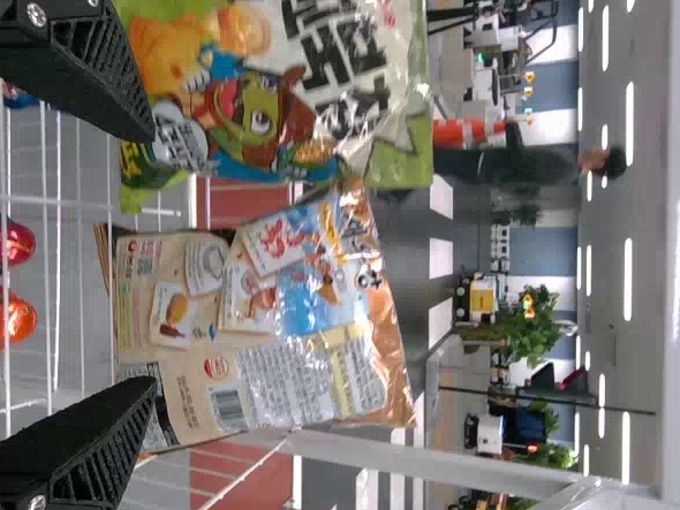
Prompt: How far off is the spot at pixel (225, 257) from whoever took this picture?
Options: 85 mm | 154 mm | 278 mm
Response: 278 mm

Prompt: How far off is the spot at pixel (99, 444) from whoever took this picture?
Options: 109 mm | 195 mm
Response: 109 mm

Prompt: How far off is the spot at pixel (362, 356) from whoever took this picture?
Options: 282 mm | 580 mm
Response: 282 mm

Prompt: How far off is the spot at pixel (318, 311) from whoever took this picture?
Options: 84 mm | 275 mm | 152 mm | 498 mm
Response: 275 mm

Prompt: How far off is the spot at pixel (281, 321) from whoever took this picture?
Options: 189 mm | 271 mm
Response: 271 mm

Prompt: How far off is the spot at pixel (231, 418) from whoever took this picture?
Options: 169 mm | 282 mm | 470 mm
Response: 282 mm

